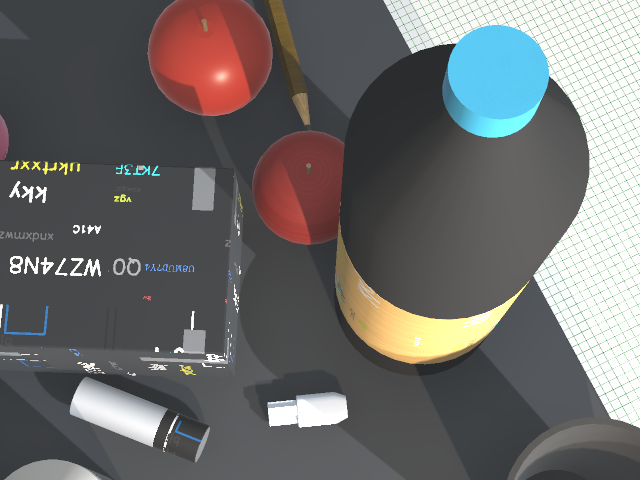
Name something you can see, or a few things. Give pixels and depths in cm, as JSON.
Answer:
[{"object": "plug", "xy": [309, 410], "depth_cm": 63.7}]

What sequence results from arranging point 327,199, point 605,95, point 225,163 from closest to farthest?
point 327,199 < point 225,163 < point 605,95

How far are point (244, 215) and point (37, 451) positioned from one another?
16.6 centimetres

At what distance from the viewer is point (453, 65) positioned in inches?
14.33

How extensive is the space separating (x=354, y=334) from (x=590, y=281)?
978 millimetres

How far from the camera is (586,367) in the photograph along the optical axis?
1.521 meters

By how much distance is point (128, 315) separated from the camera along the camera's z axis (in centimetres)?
57.9

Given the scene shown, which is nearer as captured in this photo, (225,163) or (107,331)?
(107,331)

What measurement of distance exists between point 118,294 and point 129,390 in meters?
0.087

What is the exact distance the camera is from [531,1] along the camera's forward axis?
1646 mm

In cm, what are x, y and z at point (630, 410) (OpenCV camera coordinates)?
(38.1, 20.9, 150.7)

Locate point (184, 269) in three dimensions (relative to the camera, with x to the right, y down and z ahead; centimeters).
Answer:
(-6.4, 1.4, 58.5)

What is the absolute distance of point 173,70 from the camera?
64.1cm

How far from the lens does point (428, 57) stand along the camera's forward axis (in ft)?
1.400

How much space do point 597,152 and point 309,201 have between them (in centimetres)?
104.0

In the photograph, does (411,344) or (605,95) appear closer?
(411,344)

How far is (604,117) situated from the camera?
1.605 metres

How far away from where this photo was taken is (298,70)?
688mm
